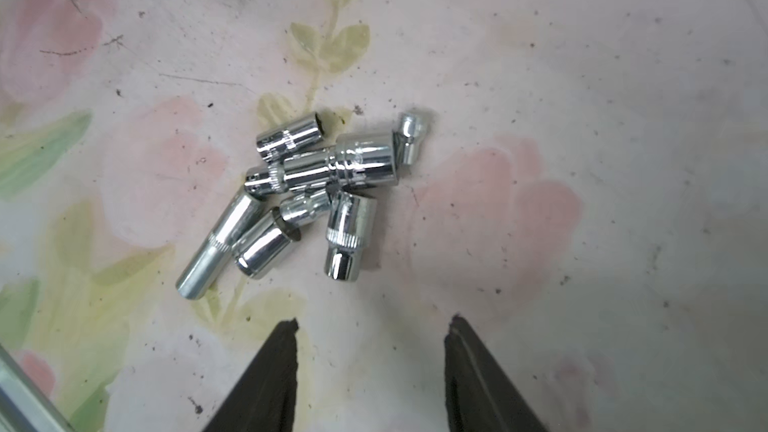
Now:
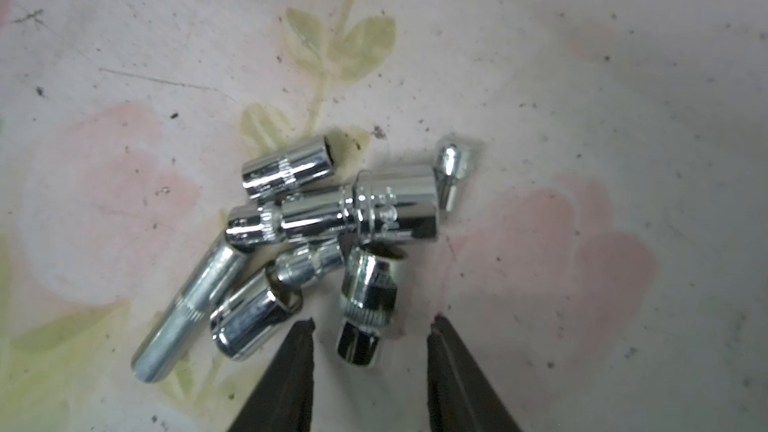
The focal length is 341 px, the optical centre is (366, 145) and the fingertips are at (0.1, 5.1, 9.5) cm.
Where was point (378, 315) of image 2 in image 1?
[355, 238]
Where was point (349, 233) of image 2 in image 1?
[333, 183]
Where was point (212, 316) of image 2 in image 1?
[235, 246]
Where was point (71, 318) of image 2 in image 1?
[134, 258]
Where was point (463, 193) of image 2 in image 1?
[422, 154]
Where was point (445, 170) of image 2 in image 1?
[403, 132]
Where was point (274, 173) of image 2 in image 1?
[279, 139]
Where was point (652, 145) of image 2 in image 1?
[572, 110]
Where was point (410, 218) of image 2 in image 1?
[373, 164]
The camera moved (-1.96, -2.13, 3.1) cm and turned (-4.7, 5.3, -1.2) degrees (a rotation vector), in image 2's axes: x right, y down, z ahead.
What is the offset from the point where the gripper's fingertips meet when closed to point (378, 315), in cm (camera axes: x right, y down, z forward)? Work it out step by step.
Same point in image 1: (355, 238)
Lens distortion: small
Without the rotation = (355, 238) rotated by (4.7, -5.3, 1.2) degrees = (322, 209)
Disparity in y = 209 − 315 = -106 px
Pixels from centre = 209 − 145 = 64 px
Depth = (focal length × move down − pixels from centre × move ahead) ÷ disparity = (341 × (-2.13) − 64 × 3.1) ÷ (-106) = (-726.33 − 198.4) ÷ (-106) = -924.73 ÷ (-106) = 8.7 cm
Right of the camera ≈ 0.3 cm
Down from the camera ≈ 4.1 cm
Offset = (right, down, depth) − fingertips = (0.3, 4.1, 8.7) − (0.1, 5.1, 9.5) = (0.2, -1.0, -0.8) cm
Between the fingers? maybe
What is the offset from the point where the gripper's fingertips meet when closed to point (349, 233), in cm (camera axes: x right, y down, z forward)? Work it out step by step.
Same point in image 1: (333, 183)
Lens distortion: small
Without the rotation = (333, 183) rotated by (4.7, -5.3, 1.2) degrees = (301, 154)
Disparity in y = 154 − 233 = -79 px
Pixels from centre = 154 − 145 = 9 px
Depth = (focal length × move down − pixels from centre × move ahead) ÷ disparity = (341 × (-2.13) − 9 × 3.1) ÷ (-79) = (-726.33 − 27.9) ÷ (-79) = -754.23 ÷ (-79) = 9.5 cm
Right of the camera ≈ -0.5 cm
Down from the camera ≈ 2.3 cm
Offset = (right, down, depth) − fingertips = (-0.5, 2.3, 9.5) − (0.1, 5.1, 9.5) = (-0.6, -2.8, 0.0) cm
Between the fingers? no
